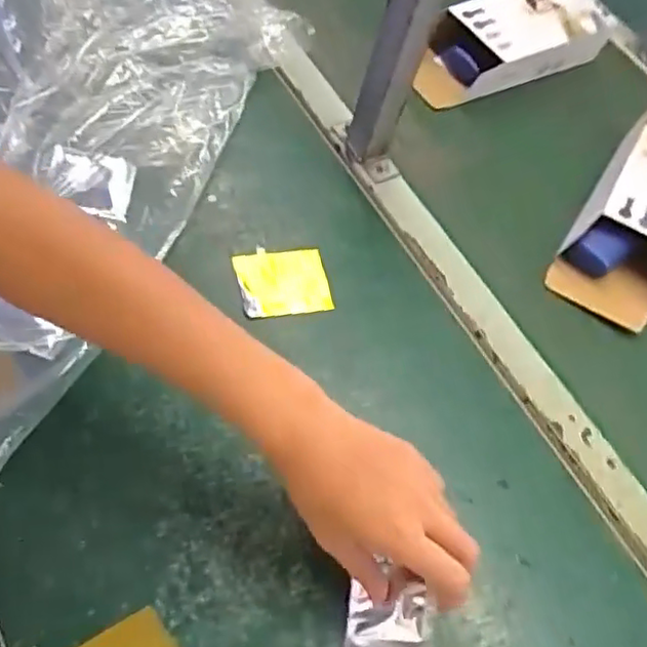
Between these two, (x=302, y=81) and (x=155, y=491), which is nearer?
(x=155, y=491)

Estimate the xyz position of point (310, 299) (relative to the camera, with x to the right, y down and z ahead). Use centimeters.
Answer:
(-1.1, -1.9, 53.8)

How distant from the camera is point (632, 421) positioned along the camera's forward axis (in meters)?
0.62

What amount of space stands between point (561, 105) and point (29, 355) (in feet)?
2.15

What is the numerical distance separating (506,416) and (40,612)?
357 millimetres

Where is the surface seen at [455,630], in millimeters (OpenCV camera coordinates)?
(87, 203, 433)

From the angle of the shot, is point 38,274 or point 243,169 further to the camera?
point 243,169

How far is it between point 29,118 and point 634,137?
56.9 centimetres

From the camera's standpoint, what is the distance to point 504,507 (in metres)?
0.48

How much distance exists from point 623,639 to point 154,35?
0.65 meters

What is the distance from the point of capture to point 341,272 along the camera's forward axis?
1.840 ft

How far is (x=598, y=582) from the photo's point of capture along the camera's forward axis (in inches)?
18.45

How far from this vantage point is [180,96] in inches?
24.51

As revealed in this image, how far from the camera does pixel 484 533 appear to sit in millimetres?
473

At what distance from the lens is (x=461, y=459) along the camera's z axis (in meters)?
0.50

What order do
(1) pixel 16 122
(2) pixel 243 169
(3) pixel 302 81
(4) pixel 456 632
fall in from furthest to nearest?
(3) pixel 302 81
(2) pixel 243 169
(1) pixel 16 122
(4) pixel 456 632

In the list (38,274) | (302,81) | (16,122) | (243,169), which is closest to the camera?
(38,274)

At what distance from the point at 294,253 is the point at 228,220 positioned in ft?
0.21

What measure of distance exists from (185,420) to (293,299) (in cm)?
13.5

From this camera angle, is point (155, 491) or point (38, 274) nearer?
point (38, 274)

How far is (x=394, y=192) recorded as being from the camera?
24.38 inches

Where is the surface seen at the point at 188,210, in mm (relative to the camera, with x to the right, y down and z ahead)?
(-117, -97, 560)

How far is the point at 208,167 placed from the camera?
581mm
